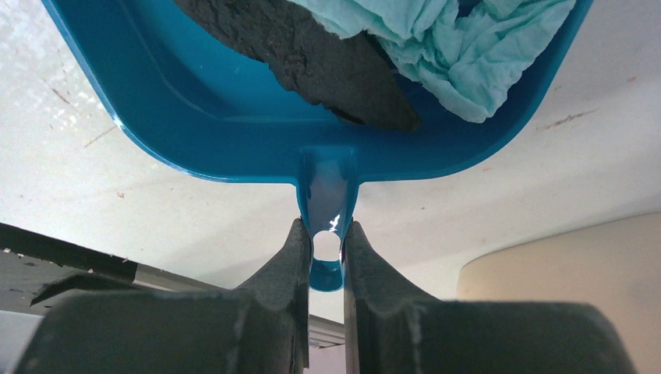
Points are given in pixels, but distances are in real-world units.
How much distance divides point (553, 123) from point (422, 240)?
11.9 centimetres

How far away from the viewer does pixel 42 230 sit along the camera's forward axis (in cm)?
18.8

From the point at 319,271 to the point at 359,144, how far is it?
5.6cm

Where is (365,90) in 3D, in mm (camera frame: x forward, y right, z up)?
(101, 10, 29)

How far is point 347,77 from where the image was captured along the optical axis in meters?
0.098

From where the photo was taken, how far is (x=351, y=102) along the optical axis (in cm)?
10.4

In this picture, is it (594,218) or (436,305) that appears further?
(594,218)

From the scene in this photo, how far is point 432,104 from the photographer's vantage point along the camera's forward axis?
119mm

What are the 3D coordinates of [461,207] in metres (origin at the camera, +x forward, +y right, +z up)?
(0.205, 0.078, -0.012)

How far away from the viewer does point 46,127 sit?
12.7cm

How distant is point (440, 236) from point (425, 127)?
0.458ft

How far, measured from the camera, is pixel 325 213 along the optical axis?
127mm

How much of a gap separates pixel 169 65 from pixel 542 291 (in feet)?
0.867

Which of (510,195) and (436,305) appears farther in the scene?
(510,195)

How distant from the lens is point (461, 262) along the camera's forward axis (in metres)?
0.282

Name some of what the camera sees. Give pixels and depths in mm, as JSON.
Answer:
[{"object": "dustpan", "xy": [226, 109], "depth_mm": 118}, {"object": "light cyan scrap", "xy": [460, 47], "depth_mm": 88}, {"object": "dark scrap", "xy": [312, 54], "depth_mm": 93}]

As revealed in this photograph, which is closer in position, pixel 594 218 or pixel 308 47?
pixel 308 47

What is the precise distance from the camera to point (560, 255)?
0.241 meters
